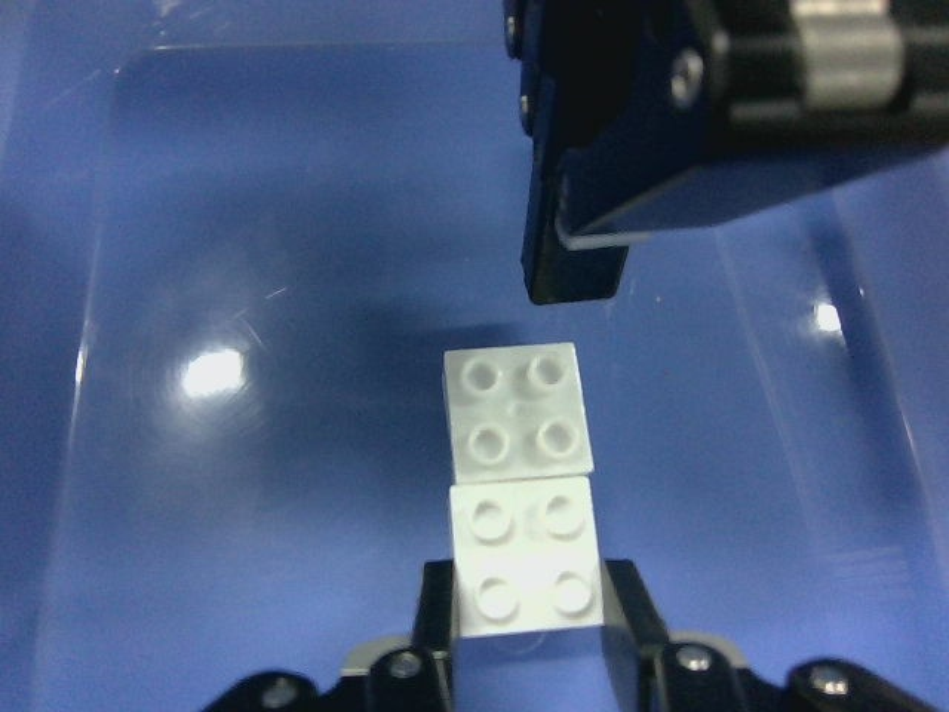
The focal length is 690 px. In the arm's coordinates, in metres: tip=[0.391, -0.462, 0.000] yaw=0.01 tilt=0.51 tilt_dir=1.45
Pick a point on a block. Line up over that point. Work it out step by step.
Block: pixel (512, 396)
Spot straight below the gripper: (528, 604)
Offset right in the picture ≈ -0.005 m
Offset up in the picture ≈ 0.045 m
Picture right, in the arm's axes = (cos(yaw), sin(yaw)) = (cos(0.01), sin(0.01)) = (1.000, 0.010)
Picture up, in the arm's axes = (-sin(yaw), cos(yaw)) = (-0.010, 1.000)
Move = offset right × picture right + offset up × picture up = -0.005 × (1.000, 0.010) + 0.045 × (-0.010, 1.000) = (-0.005, 0.045) m
Goal = tip + move = (0.391, -0.462) + (-0.005, 0.045) = (0.386, -0.417) m
Length of the move = √((-0.005)² + 0.045²) = 0.045 m
Already lined up (within 0.02 m)? 0.045 ≥ 0.02, so no
